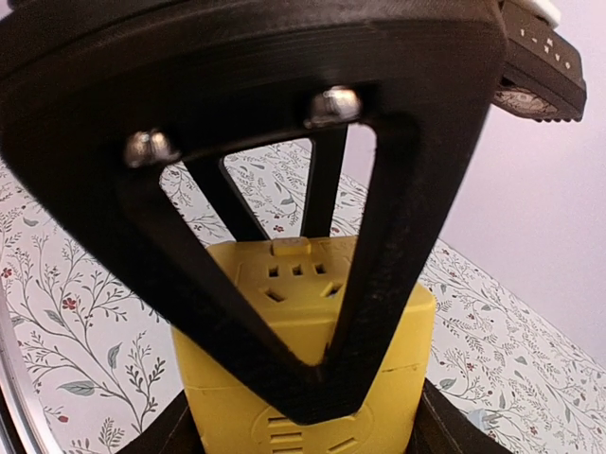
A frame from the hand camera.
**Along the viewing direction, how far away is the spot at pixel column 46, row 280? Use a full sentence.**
Relative to the camera, the spot at pixel column 46, row 280 sits at a depth of 264 millimetres.

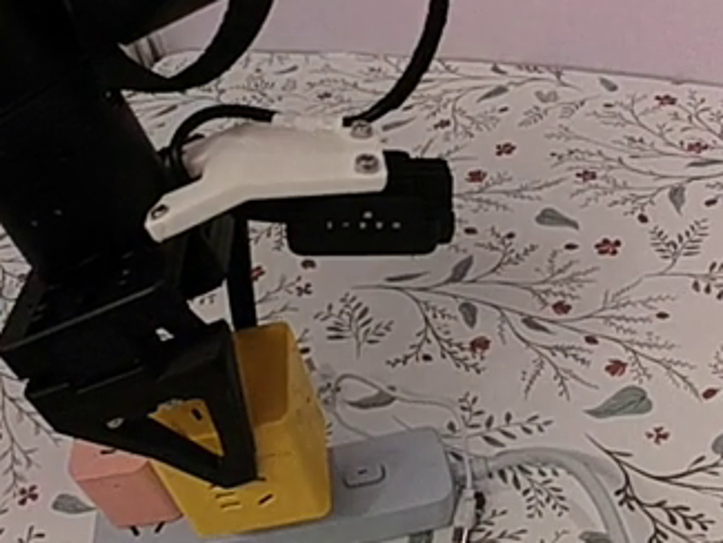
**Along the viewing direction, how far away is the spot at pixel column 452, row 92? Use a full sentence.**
Relative to the camera, the spot at pixel column 452, row 92 sits at a depth of 658 millimetres.

